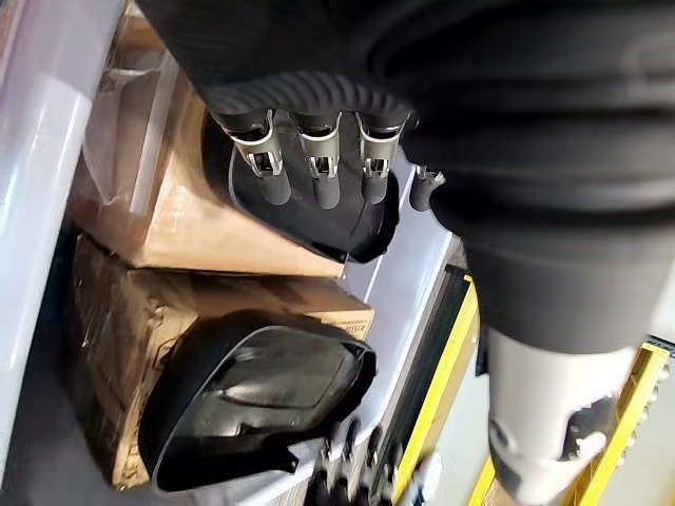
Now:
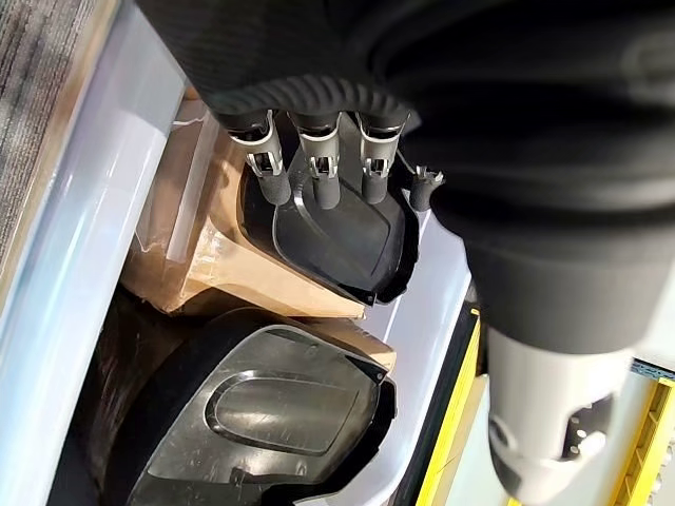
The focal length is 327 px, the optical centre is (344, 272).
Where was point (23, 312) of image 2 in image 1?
out of view
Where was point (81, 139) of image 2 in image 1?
[12, 85]
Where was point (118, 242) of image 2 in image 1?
[54, 187]
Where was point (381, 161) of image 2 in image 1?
on the gripper
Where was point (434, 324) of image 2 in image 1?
[413, 284]
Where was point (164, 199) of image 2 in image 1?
[125, 152]
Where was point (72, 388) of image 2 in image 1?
[23, 324]
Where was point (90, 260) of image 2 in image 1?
[27, 204]
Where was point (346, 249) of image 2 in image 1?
[321, 207]
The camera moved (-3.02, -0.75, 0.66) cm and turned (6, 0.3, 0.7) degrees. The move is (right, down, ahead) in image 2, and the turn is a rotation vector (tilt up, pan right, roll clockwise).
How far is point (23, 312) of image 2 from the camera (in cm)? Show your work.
Same point in image 1: out of view, so can't triangulate
Depth by eye ≈ 11.9 cm
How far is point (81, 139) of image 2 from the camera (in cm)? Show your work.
Same point in image 1: (12, 85)
Lens distortion: too large to triangulate
Depth by eye ≈ 12.0 cm
